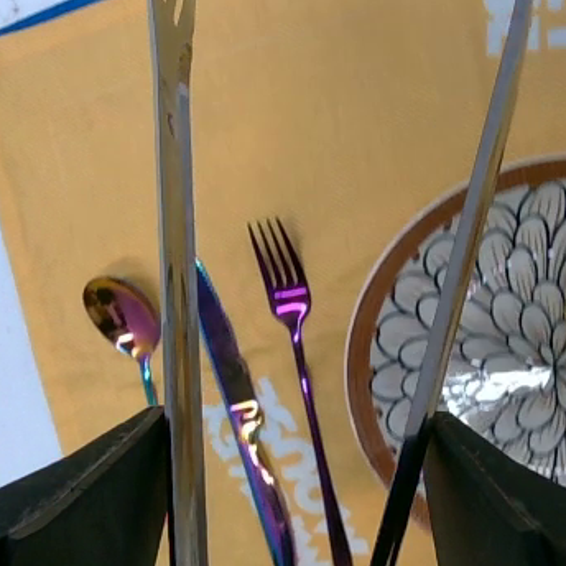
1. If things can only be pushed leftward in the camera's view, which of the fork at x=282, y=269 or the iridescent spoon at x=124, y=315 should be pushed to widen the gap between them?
The iridescent spoon.
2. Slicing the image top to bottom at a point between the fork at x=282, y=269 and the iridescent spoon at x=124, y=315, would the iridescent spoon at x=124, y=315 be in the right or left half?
Left.
